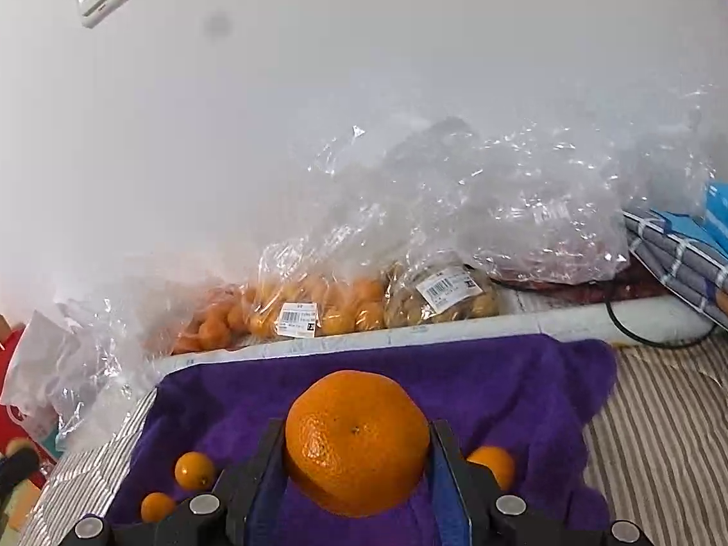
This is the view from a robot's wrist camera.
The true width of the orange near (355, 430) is 0.04 metres.
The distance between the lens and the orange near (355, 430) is 0.10 metres.
